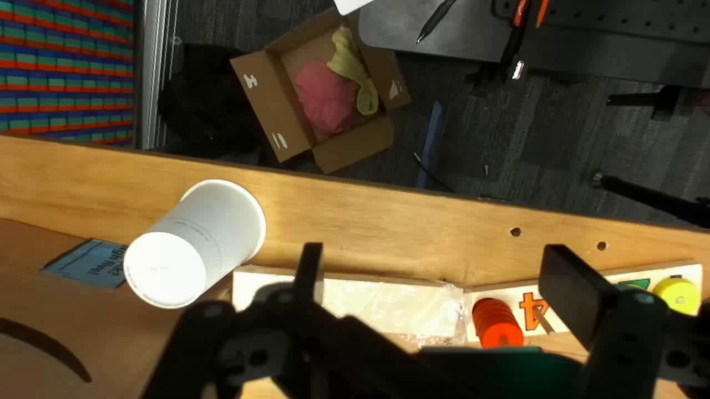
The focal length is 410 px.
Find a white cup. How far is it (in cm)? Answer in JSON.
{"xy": [206, 237], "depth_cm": 30.1}
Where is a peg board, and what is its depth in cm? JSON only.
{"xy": [672, 20], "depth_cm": 43.2}
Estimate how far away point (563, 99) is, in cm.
121.5
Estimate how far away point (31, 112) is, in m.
0.747
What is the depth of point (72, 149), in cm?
38.8
